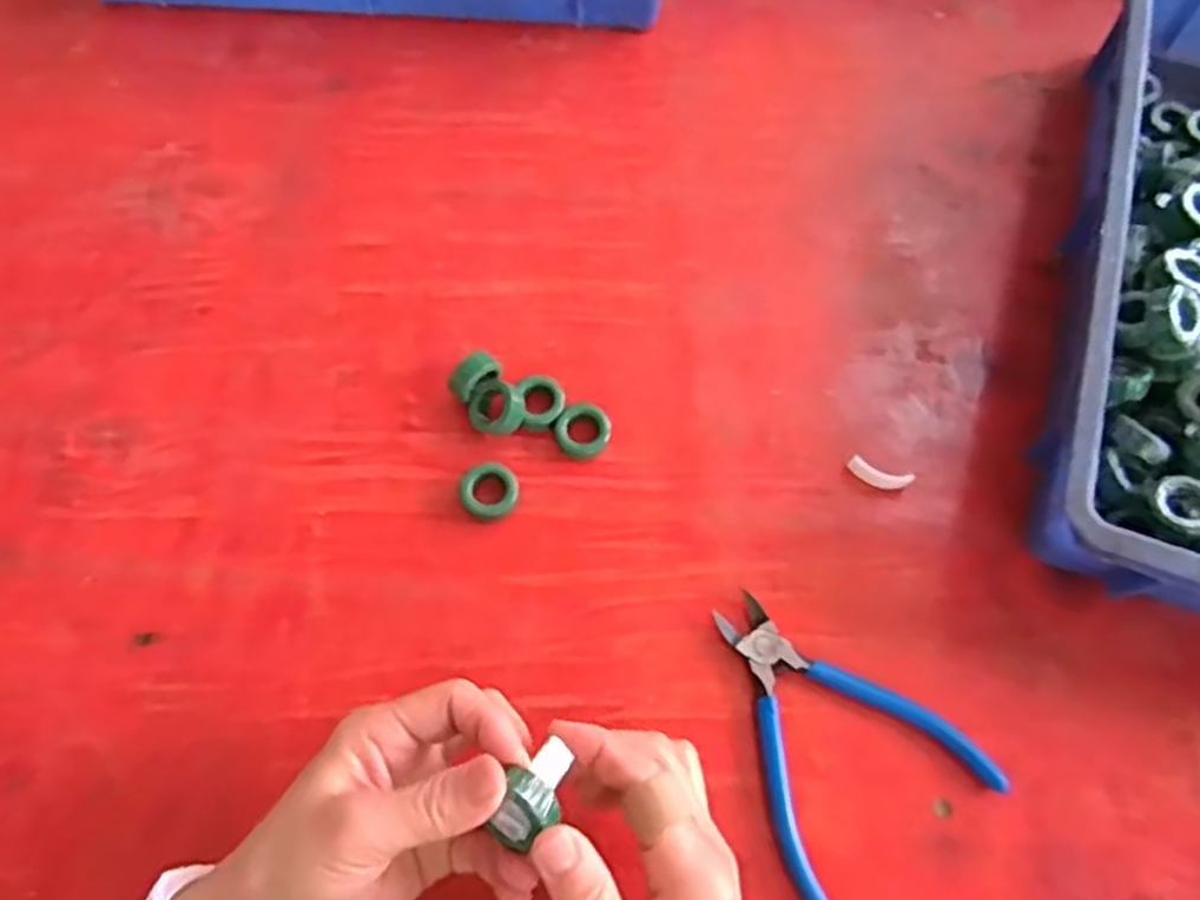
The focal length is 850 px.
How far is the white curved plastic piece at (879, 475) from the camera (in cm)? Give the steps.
Opposite edges: (845, 464), (908, 486)
Real span ≈ 3.8 cm
Span in pixels = √((908 − 845)² + (486 − 464)²) = 67 px
Distance from the camera = focal length × real span / span in pixels = 850 × 3.8 / 67 = 48.2 cm
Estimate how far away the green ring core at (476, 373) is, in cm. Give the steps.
Opposite edges: (452, 392), (492, 357)
Real span ≈ 3.1 cm
Span in pixels = √((492 − 452)² + (392 − 357)²) = 53 px
Distance from the camera = focal length × real span / span in pixels = 850 × 3.1 / 53 = 49.7 cm
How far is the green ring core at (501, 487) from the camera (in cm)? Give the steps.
Opposite edges: (458, 491), (519, 491)
Real span ≈ 3.3 cm
Span in pixels = 519 − 458 = 61 px
Distance from the camera = focal length × real span / span in pixels = 850 × 3.3 / 61 = 46.0 cm
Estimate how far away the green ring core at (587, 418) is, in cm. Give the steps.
Opposite edges: (552, 429), (611, 429)
Real span ≈ 3.3 cm
Span in pixels = 611 − 552 = 59 px
Distance from the camera = focal length × real span / span in pixels = 850 × 3.3 / 59 = 47.5 cm
